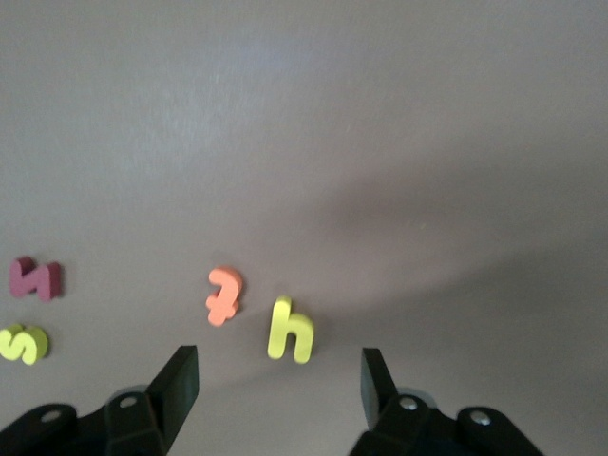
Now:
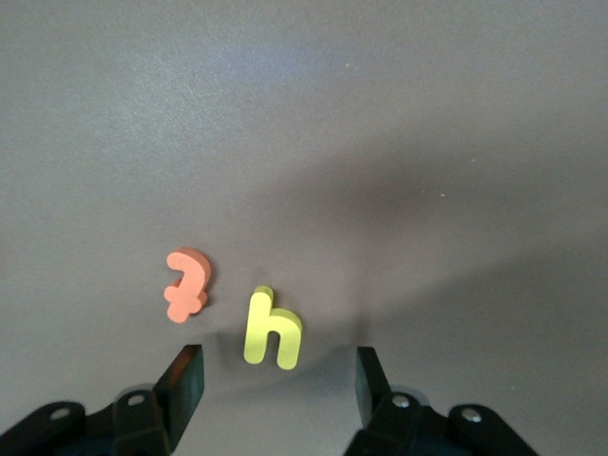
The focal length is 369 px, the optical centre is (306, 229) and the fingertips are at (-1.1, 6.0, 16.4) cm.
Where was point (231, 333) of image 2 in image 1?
[257, 334]
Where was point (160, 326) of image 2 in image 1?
[201, 328]
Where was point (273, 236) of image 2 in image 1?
[291, 254]
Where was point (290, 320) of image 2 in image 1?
[304, 323]
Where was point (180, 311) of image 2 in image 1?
[219, 316]
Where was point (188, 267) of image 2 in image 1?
[225, 281]
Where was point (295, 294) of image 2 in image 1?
[310, 301]
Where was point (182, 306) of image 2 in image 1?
[220, 312]
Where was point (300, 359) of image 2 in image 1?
[313, 355]
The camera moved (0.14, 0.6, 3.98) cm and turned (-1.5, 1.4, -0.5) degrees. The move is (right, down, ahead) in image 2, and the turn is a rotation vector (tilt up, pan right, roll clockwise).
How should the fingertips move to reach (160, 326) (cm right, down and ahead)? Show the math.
Same point in image 1: (201, 328)
Lens distortion: small
Without the rotation = (201, 328) rotated by (1.5, -1.4, 0.5) degrees = (191, 317)
Disparity in x = 191 - 160 = 31 px
Pixels from centre = 191 - 306 = -115 px
Depth = (focal length * move right - pixels from centre * move ahead) / disparity = (369 * 0.14 - (-115) * 3.98) / 31 = (51.66 - (-457.7)) / 31 = 509.36 / 31 = 16.4 cm
Right of the camera = (x - centre x) * depth / focal length = (160 - 306) * 16.4 / 369 = -6.5 cm
Down from the camera = (y - centre y) * depth / focal length = (326 - 229) * 16.4 / 369 = 4.3 cm
From the fingertips = (right, down, depth) - fingertips = (-6.5, 4.3, 16.4) - (-1.1, 6.0, 16.4) = (-5.4, -1.7, 0.0) cm
Between the fingers? no
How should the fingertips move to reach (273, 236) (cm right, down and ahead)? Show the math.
Same point in image 1: (291, 254)
Lens distortion: small
Without the rotation = (291, 254) rotated by (1.5, -1.4, 0.5) degrees = (282, 244)
Disparity in x = 282 - 273 = 9 px, too small to triangulate
Depth by eye ~ 15.2 cm
Right of the camera = (x - centre x) * depth / focal length = (273 - 306) * 15.2 / 369 = -1.4 cm
Down from the camera = (y - centre y) * depth / focal length = (236 - 229) * 15.2 / 369 = 0.3 cm
From the fingertips = (right, down, depth) - fingertips = (-1.4, 0.3, 15.2) - (-1.1, 6.0, 16.4) = (-0.3, -5.7, -1.2) cm
Between the fingers? no
